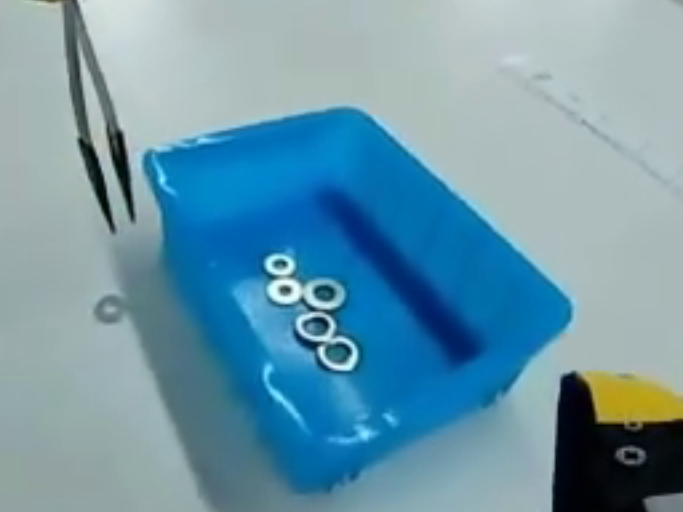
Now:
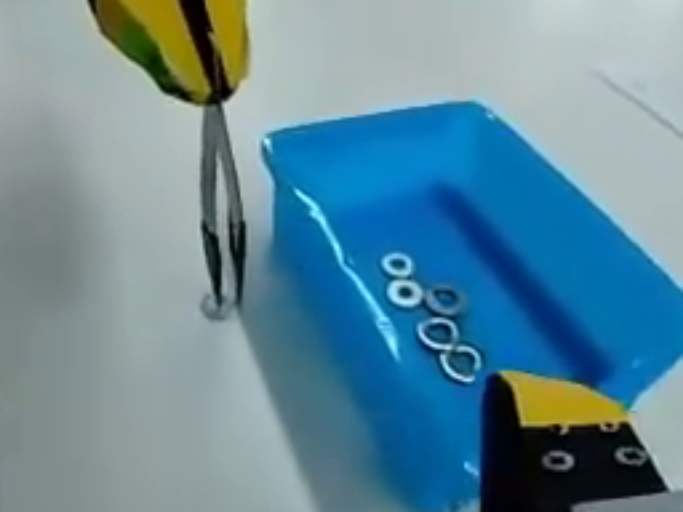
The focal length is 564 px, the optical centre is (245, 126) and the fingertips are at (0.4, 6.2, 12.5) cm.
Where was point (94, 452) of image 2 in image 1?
[8, 449]
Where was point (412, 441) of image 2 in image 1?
[290, 428]
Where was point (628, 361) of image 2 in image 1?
[500, 347]
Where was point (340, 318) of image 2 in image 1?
[222, 317]
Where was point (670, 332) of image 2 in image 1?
[541, 318]
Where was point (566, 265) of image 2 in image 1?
[442, 258]
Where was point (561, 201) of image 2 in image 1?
[434, 198]
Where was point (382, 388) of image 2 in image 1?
[259, 380]
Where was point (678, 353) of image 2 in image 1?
[548, 338]
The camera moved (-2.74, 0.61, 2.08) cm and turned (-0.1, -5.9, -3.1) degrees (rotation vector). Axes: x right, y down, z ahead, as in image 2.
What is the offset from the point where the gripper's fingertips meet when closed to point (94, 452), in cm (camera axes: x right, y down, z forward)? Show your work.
In image 1: (8, 449)
Lens distortion: too large to triangulate
Estimated depth ≈ 16.9 cm
Right of the camera ≈ -5.3 cm
Down from the camera ≈ 11.4 cm
From the fingertips = (right, down, depth) − fingertips = (-5.3, 11.4, 16.9) − (0.4, 6.2, 12.5) = (-5.7, 5.2, 4.4) cm
Between the fingers? no
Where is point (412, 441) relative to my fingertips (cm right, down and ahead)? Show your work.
In image 1: (290, 428)
Lens distortion: too large to triangulate
Estimated depth ≈ 14.5 cm
Right of the camera ≈ 5.0 cm
Down from the camera ≈ 9.5 cm
From the fingertips = (right, down, depth) − fingertips = (5.0, 9.5, 14.5) − (0.4, 6.2, 12.5) = (4.6, 3.3, 2.0) cm
Between the fingers? no
